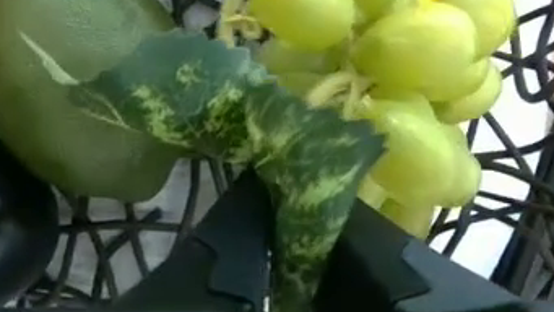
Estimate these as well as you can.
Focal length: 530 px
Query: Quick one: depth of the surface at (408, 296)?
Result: 6.2 cm.
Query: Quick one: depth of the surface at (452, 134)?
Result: 12.0 cm.
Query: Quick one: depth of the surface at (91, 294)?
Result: 20.3 cm.
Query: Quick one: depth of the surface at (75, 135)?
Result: 14.6 cm.
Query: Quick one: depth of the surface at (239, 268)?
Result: 6.8 cm.
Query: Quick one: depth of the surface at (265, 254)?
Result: 7.9 cm.
